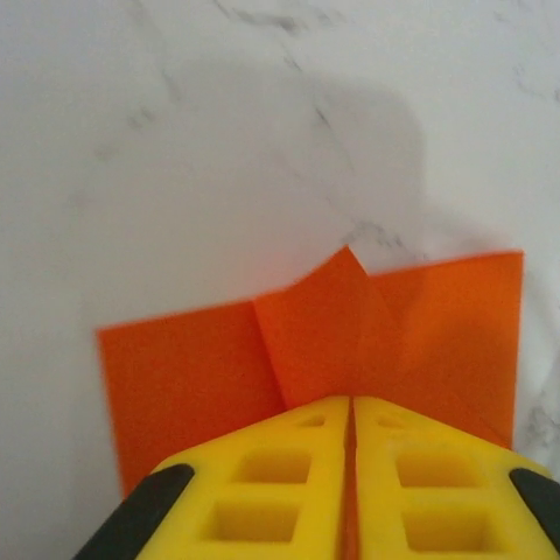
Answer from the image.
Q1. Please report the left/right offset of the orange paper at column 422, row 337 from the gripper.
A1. 1.6 cm to the right.

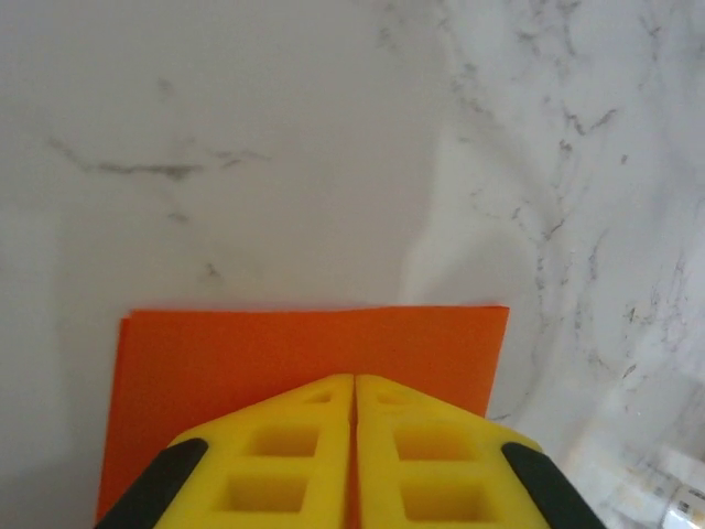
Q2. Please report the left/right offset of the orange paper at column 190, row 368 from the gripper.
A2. 2.7 cm to the left.

